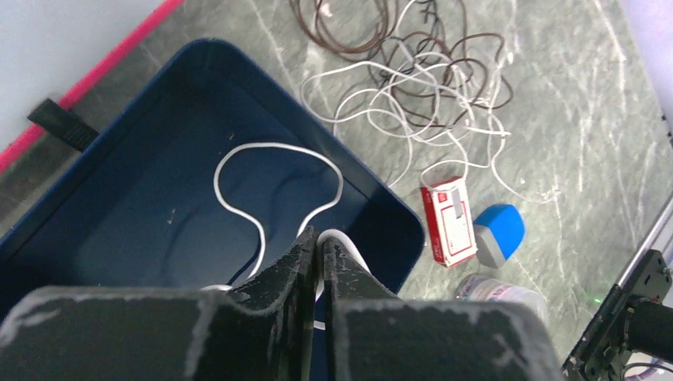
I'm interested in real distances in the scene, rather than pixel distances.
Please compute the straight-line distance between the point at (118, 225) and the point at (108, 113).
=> My estimate is 2.6 inches.
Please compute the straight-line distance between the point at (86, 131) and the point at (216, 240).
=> My estimate is 3.8 inches.
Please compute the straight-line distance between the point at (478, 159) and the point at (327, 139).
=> My estimate is 7.2 inches.
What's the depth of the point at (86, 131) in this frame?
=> Depth: 6.6 inches.
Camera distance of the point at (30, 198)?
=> 7.4 inches from the camera.
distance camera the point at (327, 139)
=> Close to 8.1 inches.
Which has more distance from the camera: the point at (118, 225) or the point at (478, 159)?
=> The point at (478, 159) sits farther back.
